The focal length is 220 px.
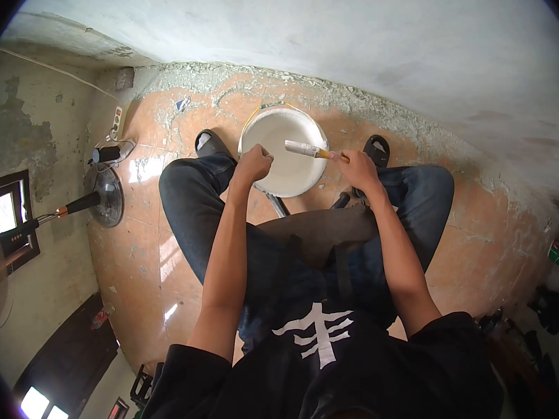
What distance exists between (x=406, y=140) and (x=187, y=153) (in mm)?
1003

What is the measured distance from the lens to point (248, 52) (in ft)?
2.027

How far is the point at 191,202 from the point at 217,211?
52 mm

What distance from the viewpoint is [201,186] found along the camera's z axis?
1.287 ft

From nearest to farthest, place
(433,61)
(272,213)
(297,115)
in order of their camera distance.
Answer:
(433,61) → (297,115) → (272,213)

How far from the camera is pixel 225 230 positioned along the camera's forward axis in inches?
14.27

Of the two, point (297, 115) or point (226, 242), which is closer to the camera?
point (226, 242)

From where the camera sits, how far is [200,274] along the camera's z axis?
15.62 inches

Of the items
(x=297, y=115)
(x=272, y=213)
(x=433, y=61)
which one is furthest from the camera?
(x=272, y=213)

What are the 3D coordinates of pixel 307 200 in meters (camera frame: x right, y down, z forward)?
(0.121, -0.037, 0.918)

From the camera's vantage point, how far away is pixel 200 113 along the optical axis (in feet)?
2.720

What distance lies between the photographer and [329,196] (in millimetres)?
909

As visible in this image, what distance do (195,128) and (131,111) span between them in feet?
1.407

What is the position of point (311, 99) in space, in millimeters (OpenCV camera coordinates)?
(130, -454, 797)

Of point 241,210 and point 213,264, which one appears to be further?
point 241,210

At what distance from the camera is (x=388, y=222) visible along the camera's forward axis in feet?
1.229

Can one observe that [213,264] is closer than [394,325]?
Yes

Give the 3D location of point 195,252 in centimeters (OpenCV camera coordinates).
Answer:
(-15.9, 8.1, 38.0)

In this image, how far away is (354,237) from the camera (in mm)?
448

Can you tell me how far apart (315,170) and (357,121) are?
33.9 cm

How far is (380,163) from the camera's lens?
80.0 centimetres

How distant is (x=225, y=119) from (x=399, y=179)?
70.7 centimetres

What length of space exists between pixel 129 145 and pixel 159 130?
209 mm
